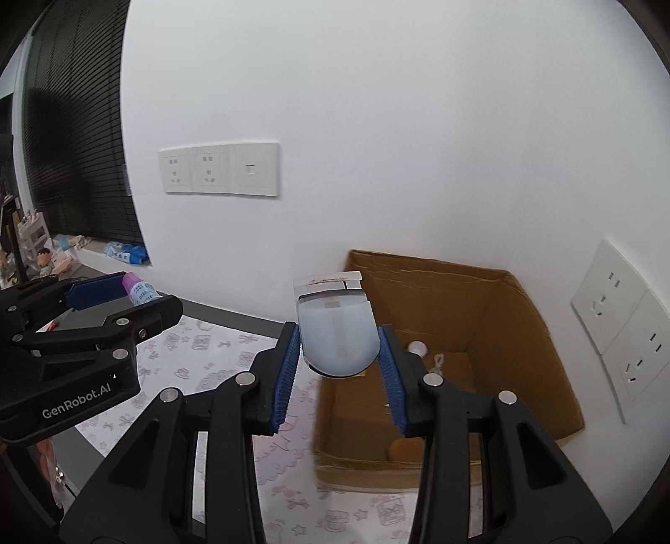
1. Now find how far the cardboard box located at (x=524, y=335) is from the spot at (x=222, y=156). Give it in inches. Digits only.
21.2
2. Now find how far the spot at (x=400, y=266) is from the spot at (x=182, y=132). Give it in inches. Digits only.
17.3
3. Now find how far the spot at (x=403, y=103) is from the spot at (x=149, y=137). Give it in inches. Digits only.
18.0
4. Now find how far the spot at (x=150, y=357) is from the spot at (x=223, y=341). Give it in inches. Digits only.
7.0
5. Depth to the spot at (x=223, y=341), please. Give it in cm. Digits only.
49.4
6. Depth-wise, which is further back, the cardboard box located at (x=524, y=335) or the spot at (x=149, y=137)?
spot at (x=149, y=137)
